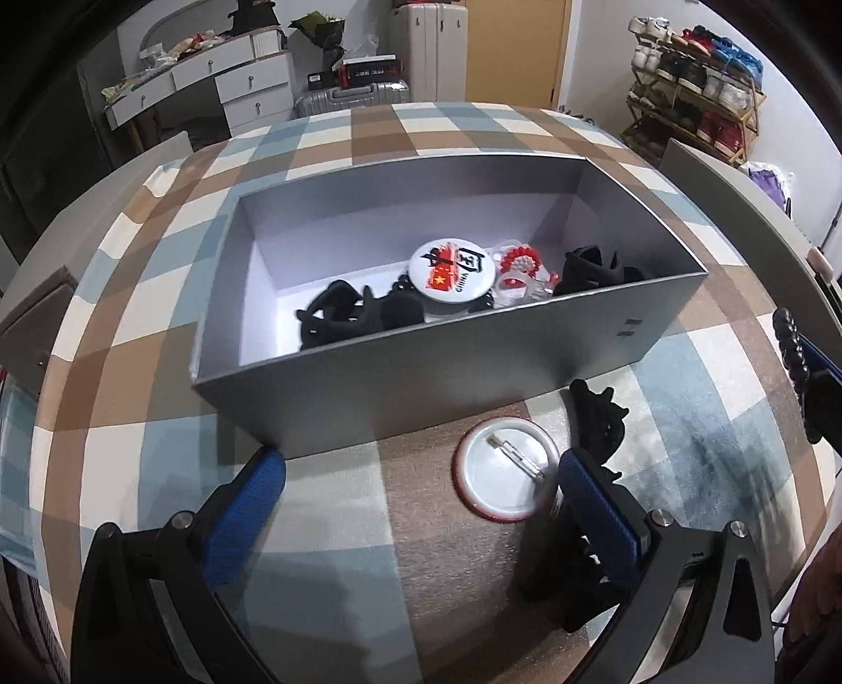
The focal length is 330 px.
> Please compare the grey box @ (352, 224) and the round pin badge @ (507, 459) and say which is nearer to the camera.
The round pin badge.
> What's the minimum gripper opening that fits around the round white badge @ (451, 269)?
About 1.7 inches.
> If I'm looking through this camera, how far away is the round white badge @ (451, 269)?
About 6.0 inches.
